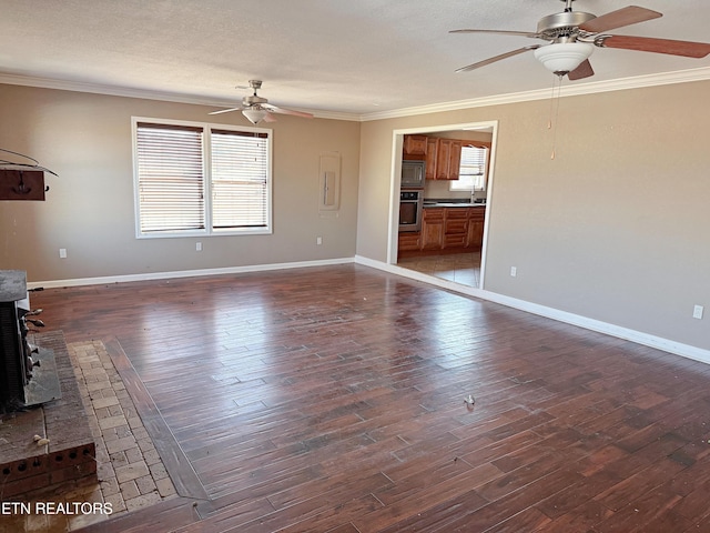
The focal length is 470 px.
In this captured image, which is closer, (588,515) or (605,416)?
(588,515)

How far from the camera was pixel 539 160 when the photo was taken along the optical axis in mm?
5285

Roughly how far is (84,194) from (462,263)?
5665 millimetres

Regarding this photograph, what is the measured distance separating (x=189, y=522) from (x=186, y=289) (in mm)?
4288

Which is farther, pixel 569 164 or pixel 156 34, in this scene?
pixel 569 164

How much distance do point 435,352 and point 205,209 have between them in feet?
13.5

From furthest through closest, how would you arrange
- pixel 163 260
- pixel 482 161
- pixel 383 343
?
pixel 482 161
pixel 163 260
pixel 383 343

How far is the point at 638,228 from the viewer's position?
448 centimetres

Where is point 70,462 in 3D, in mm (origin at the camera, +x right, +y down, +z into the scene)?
(-1363, 938, 2264)

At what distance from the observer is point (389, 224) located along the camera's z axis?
7.55 metres

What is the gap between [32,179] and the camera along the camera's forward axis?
2619 mm

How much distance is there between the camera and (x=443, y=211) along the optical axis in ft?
27.9

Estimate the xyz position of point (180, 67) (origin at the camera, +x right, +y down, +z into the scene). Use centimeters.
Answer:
(-161, -184, 436)

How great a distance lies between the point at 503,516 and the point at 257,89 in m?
4.73

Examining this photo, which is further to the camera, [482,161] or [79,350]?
[482,161]

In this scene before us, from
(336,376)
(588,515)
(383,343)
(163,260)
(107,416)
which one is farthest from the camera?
(163,260)

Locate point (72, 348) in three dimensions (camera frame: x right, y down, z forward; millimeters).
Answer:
(-2320, 670, 3883)

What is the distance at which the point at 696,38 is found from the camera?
3072 millimetres

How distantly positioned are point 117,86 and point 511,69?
4412 millimetres

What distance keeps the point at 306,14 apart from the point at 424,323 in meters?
3.15

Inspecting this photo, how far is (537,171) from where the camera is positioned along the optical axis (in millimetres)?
5324

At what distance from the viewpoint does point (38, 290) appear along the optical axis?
17.8 feet

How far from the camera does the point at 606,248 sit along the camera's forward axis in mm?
4750
